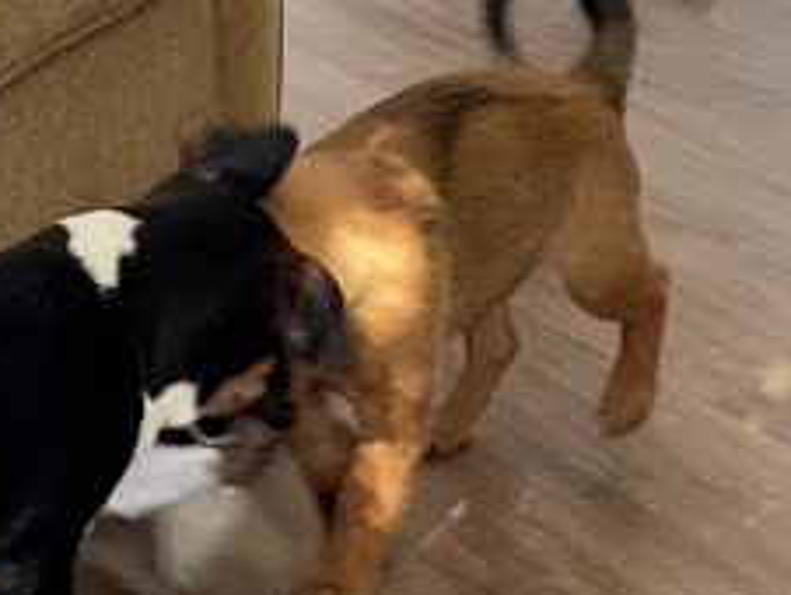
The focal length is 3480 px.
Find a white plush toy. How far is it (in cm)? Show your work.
Position in the image: (211, 526)
Edge pixels: (85, 544), (320, 516)
Size in the image = √((320 - 85)² + (544 - 516)²) = 237 px
Real size ≈ 14.0 cm
Depth = focal length · real size / size in the image = 3480 · 14.0 / 237 = 205.6 cm
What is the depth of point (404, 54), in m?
2.789
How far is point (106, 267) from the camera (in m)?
1.839
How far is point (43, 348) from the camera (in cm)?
179.7
